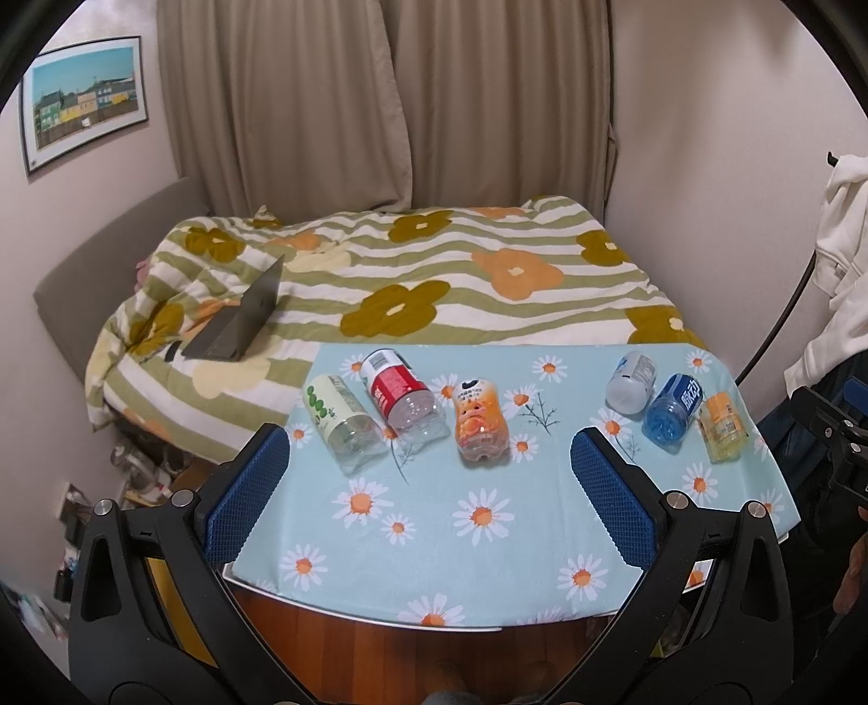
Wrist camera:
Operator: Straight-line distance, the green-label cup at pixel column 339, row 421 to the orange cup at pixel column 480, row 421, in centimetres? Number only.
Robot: 15.3
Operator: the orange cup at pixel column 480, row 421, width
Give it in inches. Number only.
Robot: 2.1
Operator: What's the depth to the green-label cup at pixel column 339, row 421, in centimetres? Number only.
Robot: 34.8
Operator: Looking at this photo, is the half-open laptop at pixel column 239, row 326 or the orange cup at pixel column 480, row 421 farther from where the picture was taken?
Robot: half-open laptop
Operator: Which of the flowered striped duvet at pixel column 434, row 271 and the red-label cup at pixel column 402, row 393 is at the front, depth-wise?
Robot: red-label cup
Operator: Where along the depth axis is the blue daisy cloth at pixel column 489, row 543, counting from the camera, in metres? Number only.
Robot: 0.288
